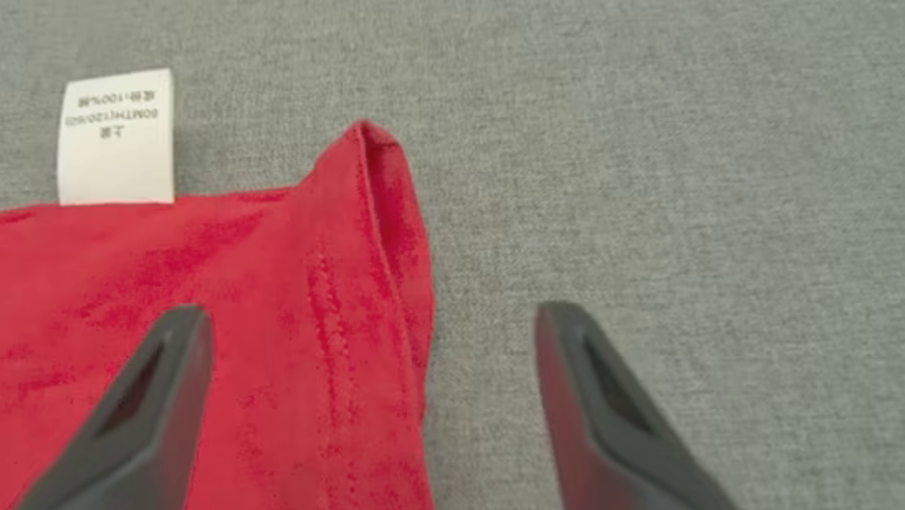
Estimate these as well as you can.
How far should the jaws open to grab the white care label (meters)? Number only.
0.026
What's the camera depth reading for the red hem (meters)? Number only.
0.139
